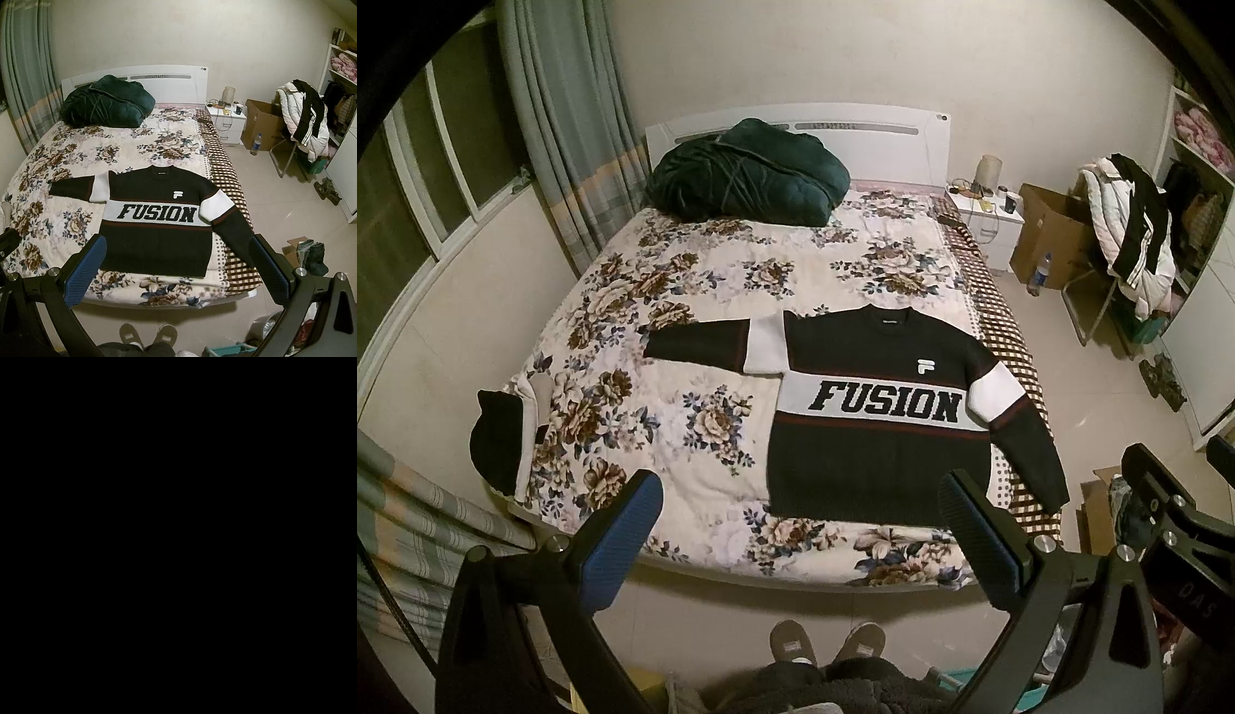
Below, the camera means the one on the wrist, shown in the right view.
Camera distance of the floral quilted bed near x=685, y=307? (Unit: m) approx. 1.067 m
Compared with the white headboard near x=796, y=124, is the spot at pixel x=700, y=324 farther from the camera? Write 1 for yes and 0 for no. 0
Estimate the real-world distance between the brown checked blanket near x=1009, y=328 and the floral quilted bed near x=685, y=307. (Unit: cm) approx. 107.4 cm
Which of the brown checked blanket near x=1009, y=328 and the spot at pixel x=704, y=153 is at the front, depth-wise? the brown checked blanket near x=1009, y=328
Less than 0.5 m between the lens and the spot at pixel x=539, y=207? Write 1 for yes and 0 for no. 0
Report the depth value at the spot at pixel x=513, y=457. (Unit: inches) approx. 27.5 in
